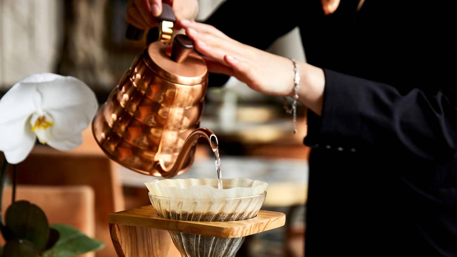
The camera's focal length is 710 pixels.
Judging by eye, the copper kettle at [156, 109] is 0.75 m from the camera.
Seen from the camera, the wooden board at [199, 227] lies at a depth of 0.62 m.
Out of the silver bracelet at [295, 96] and the paper coffee filter at [206, 188], closest to the camera is the paper coffee filter.
